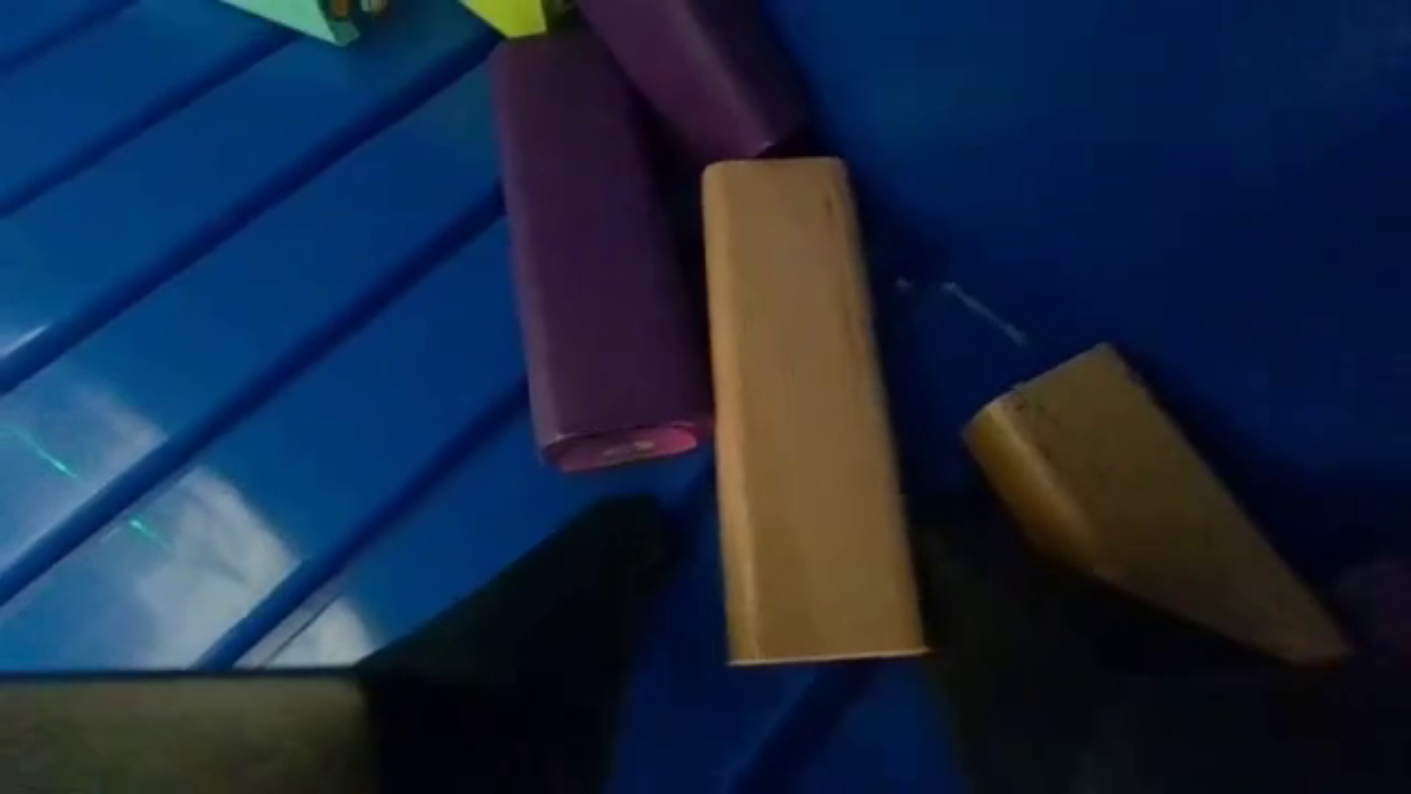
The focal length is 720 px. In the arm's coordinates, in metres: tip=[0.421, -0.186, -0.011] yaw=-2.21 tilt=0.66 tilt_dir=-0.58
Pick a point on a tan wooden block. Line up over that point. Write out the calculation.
Tan wooden block: pixel (1110, 488)
Where the gripper would land: (775, 520)
Gap right in the image: about 0.041 m
Gap up in the image: about 0.000 m
Image right, in the arm's axes = (cos(yaw), sin(yaw)) = (cos(-2.21), sin(-2.21)) = (-0.597, -0.803)
Image up, in the arm's axes = (-sin(yaw), cos(yaw)) = (0.803, -0.597)
Move = gap right * image right + gap up * image up = 0.041 * (-0.597, -0.803) + 0.000 * (0.803, -0.597) = (-0.024, -0.033) m
Target = tip + move = (0.421, -0.186) + (-0.024, -0.033) = (0.397, -0.219) m
Distance to move = sqrt((-0.024)^2 + (-0.033)^2) = 0.041 m
Lined up before moving (within 0.02 m)? 0.041 >= 0.02, so no
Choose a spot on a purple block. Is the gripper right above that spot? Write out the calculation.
Purple block: pixel (614, 351)
Where the gripper would land: (775, 520)
Gap right in the image: about -0.023 m
Gap up in the image: about 0.021 m
Image right, in the arm's axes = (cos(yaw), sin(yaw)) = (cos(-2.21), sin(-2.21)) = (-0.597, -0.803)
Image up, in the arm's axes = (-sin(yaw), cos(yaw)) = (0.803, -0.597)
Move = gap right * image right + gap up * image up = -0.023 * (-0.597, -0.803) + 0.021 * (0.803, -0.597) = (0.031, 0.006) m
Target = tip + move = (0.421, -0.186) + (0.031, 0.006) = (0.452, -0.180) m
Distance to move = sqrt(0.031^2 + 0.006^2) = 0.032 m
Lined up (within 0.02 m)? 0.032 >= 0.02, so no
